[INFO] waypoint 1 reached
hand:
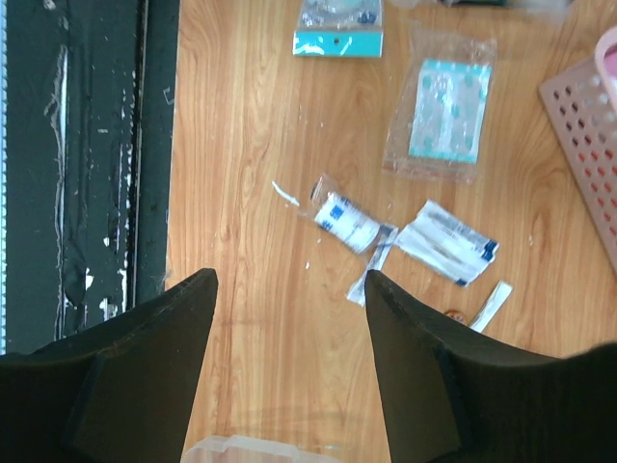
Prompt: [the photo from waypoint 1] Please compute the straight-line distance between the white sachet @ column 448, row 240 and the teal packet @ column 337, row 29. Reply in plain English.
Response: The distance separating the white sachet @ column 448, row 240 and the teal packet @ column 337, row 29 is roughly 217 mm.

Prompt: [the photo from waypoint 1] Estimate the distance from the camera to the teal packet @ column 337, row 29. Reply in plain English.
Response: The teal packet @ column 337, row 29 is at a depth of 332 mm.

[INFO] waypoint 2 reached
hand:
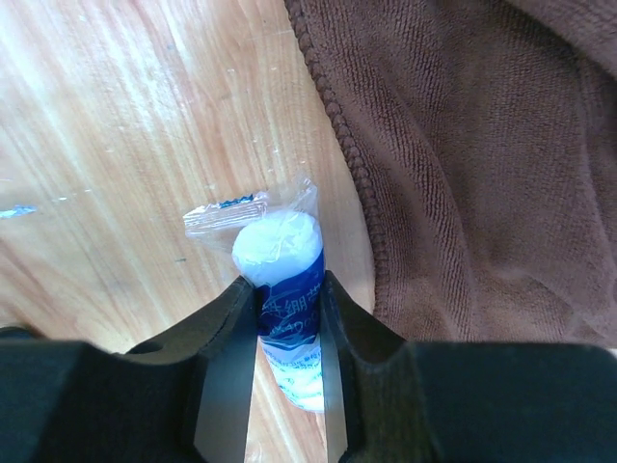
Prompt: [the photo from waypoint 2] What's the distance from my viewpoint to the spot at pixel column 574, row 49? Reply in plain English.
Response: The estimated depth of the spot at pixel column 574, row 49 from the camera is 98 mm.

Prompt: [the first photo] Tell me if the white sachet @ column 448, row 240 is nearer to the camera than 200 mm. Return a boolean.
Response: False

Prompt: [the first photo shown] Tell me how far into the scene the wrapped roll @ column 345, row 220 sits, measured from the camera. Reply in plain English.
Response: The photo places the wrapped roll @ column 345, row 220 at a depth of 329 mm.

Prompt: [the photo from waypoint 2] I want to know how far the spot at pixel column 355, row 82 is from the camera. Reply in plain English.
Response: Seen from the camera, the spot at pixel column 355, row 82 lies at a depth of 113 mm.

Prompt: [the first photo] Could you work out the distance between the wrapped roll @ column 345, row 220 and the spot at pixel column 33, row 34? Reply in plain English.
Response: The wrapped roll @ column 345, row 220 and the spot at pixel column 33, row 34 sit about 331 mm from each other.

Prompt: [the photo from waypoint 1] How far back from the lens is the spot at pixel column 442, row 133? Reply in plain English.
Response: The camera's distance to the spot at pixel column 442, row 133 comes out to 350 mm.

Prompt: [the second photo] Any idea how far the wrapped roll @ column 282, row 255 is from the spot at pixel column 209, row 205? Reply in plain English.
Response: Between the wrapped roll @ column 282, row 255 and the spot at pixel column 209, row 205, the distance is 39 mm.

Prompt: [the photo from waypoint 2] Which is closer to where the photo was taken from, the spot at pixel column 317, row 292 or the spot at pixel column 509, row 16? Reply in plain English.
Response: Of the spot at pixel column 317, row 292 and the spot at pixel column 509, row 16, nearest the camera position is the spot at pixel column 509, row 16.

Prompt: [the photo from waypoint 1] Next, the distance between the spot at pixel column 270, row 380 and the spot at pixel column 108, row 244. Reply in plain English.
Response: The spot at pixel column 108, row 244 lies at a distance from the spot at pixel column 270, row 380 of about 208 mm.

